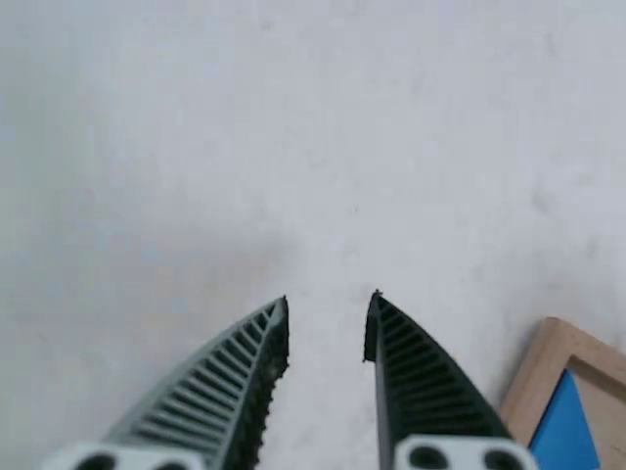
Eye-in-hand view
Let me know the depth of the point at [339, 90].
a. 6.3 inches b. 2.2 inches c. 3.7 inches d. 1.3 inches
a
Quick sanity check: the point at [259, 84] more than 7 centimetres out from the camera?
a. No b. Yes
b
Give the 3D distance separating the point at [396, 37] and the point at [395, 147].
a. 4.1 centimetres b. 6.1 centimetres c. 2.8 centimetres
a
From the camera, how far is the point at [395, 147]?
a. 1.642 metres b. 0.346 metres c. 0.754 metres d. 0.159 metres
d
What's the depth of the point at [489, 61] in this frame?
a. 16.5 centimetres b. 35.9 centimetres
a
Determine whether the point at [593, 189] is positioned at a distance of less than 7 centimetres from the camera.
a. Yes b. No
b
